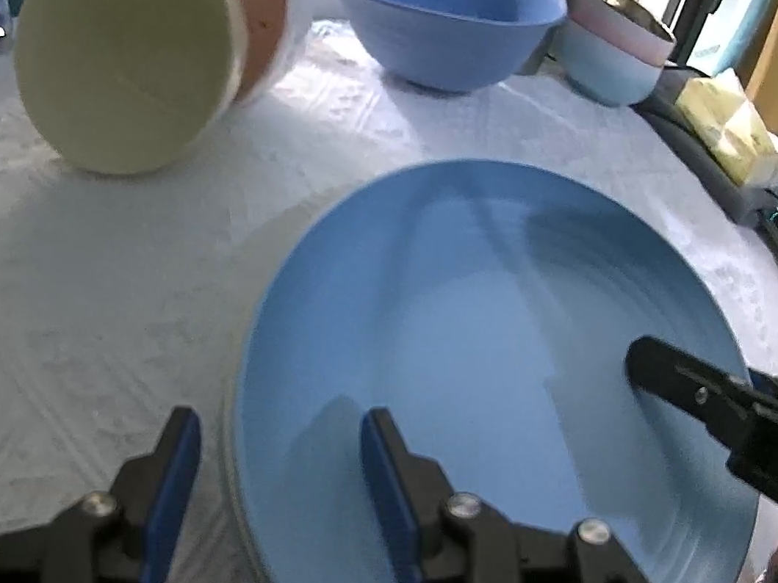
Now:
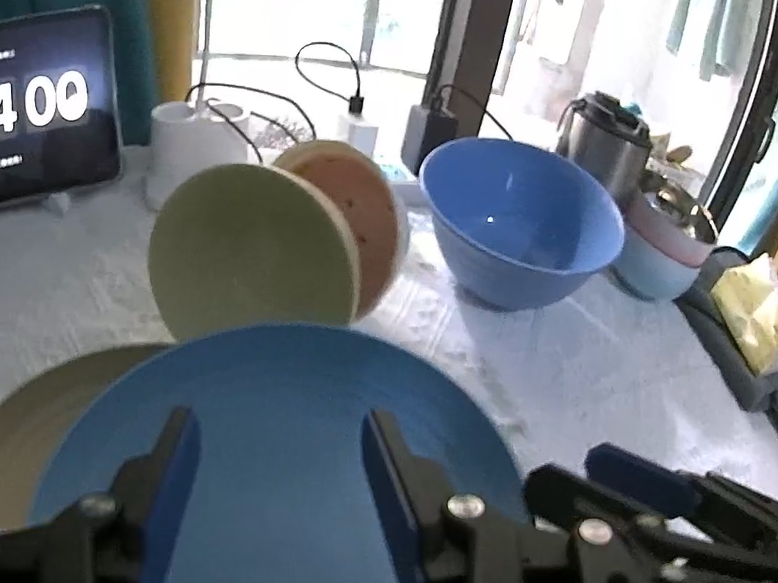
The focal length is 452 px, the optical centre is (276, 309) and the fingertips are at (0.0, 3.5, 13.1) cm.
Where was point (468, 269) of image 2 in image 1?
[392, 47]
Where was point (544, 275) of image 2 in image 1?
[480, 28]
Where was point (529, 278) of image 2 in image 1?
[464, 38]
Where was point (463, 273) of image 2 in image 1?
[388, 57]
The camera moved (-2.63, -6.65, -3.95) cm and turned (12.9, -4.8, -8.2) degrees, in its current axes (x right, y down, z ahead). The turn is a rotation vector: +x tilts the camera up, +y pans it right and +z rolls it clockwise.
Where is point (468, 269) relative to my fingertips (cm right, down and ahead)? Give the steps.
Same point in image 1: (392, 47)
Lens distortion: too large to triangulate
Depth: about 28.8 cm
Right of the camera: about 13.1 cm
Down from the camera: about -2.7 cm
Offset = (right, down, depth) - fingertips = (13.1, -2.7, 28.8) - (0.0, 3.5, 13.1) = (13.1, -6.2, 15.7) cm
Would the fingertips close on that exact spot? no
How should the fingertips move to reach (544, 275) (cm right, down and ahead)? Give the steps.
Same point in image 1: (480, 28)
Lens distortion: too large to triangulate
Depth: about 24.4 cm
Right of the camera: about 16.7 cm
Down from the camera: about -2.1 cm
Offset = (right, down, depth) - fingertips = (16.7, -2.1, 24.4) - (0.0, 3.5, 13.1) = (16.7, -5.6, 11.3) cm
Would the fingertips close on that exact spot? no
